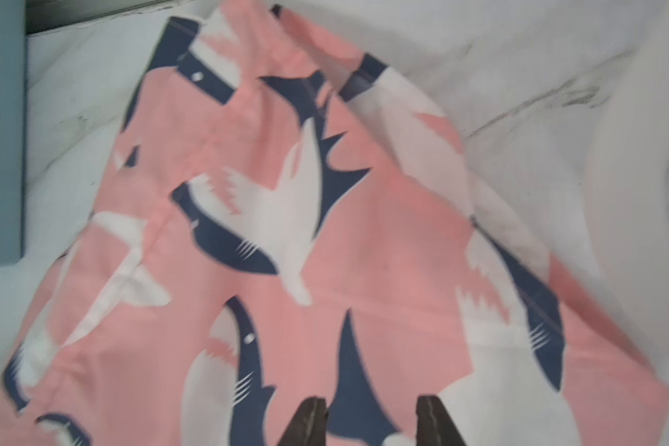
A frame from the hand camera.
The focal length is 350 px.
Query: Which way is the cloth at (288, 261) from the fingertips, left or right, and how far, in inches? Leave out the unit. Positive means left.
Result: 1.8
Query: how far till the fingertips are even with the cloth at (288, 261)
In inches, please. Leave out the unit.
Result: 3.7
